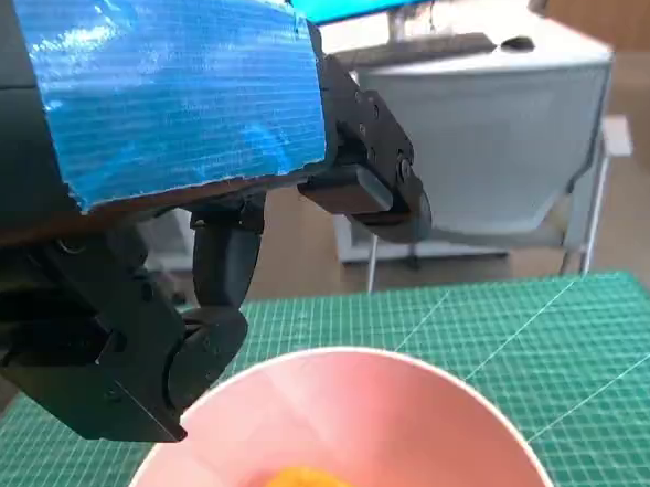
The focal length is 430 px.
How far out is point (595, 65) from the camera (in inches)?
30.05

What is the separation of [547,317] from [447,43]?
0.823 meters

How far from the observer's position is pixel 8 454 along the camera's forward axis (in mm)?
343

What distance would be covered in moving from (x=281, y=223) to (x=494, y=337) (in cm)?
165.5

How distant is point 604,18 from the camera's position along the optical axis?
8.473 feet

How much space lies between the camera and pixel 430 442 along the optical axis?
25.7cm

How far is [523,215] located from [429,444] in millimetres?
838

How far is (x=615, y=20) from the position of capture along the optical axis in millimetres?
2573

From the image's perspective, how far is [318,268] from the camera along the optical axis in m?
1.653

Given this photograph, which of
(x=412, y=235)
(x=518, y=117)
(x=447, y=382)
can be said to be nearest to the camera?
(x=412, y=235)

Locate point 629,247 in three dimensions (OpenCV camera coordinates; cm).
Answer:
(104.2, 1.5, 149.4)

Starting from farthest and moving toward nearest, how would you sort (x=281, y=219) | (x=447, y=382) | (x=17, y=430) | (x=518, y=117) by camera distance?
(x=281, y=219), (x=518, y=117), (x=17, y=430), (x=447, y=382)

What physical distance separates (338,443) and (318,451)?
0.014 meters

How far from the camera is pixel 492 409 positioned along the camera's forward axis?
0.749ft

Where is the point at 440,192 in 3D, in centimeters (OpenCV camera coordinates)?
(26.1, -11.5, 98.5)

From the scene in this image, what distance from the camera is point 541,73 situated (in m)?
0.803

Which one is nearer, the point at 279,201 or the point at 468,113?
the point at 468,113

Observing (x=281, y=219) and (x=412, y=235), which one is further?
(x=281, y=219)

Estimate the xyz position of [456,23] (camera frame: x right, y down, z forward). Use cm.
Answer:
(36.0, -60.3, 119.5)

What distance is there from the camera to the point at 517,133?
0.871 metres

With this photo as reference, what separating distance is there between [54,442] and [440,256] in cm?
137.4

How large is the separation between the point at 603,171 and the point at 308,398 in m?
0.873

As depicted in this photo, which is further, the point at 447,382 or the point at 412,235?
the point at 447,382
